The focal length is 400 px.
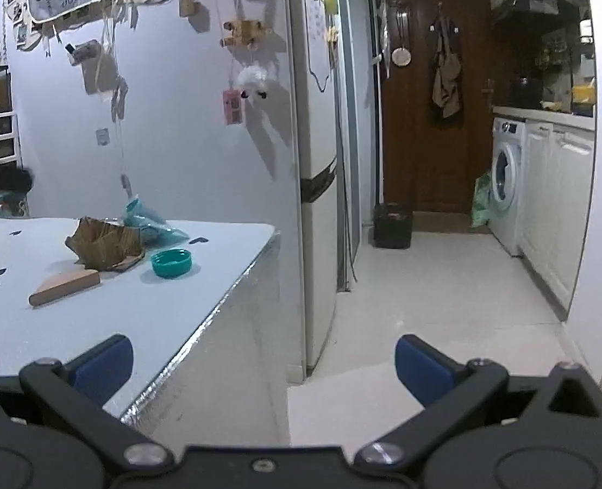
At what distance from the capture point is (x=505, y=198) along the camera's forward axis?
2.433m

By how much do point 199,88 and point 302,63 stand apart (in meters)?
0.318

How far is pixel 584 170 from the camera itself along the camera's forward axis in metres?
1.350

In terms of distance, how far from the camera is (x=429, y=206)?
3194 millimetres

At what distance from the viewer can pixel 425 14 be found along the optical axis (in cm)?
269.5

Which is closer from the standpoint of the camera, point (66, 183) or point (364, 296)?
point (66, 183)

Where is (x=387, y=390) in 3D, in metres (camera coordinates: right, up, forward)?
(0.310, -0.513, 1.345)

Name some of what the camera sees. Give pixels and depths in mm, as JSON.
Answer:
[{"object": "fridge", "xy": [316, 166], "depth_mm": 1229}]

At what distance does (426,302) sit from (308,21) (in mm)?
1402

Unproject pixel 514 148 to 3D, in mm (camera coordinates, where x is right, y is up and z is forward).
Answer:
(1344, 591, 2231)

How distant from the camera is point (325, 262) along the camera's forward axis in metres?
1.509

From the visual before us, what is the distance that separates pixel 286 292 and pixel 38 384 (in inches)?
48.31

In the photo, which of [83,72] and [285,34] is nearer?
[285,34]

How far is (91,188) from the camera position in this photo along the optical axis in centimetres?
132.9

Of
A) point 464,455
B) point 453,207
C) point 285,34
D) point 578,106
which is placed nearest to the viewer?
point 464,455

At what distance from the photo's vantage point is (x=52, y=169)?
1342mm

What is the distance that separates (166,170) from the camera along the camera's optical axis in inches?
48.64

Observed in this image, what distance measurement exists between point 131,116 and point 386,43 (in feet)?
7.092
